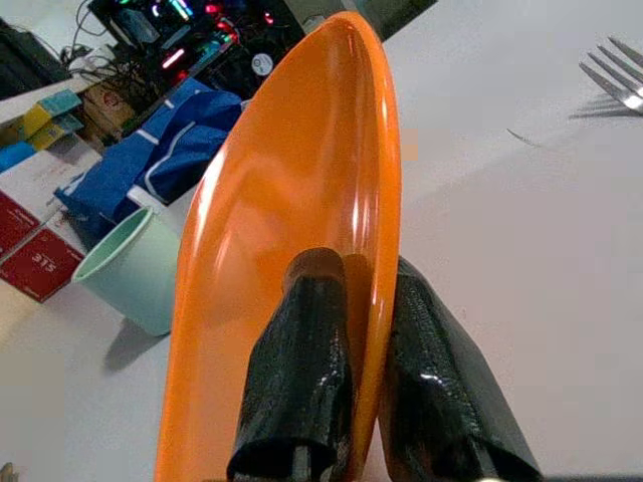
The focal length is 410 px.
camera-to-surface at (x=214, y=217) distance: 222 millimeters
camera-to-surface at (x=180, y=353) distance: 208 millimeters
camera-to-surface at (x=142, y=330) distance: 343 millimeters
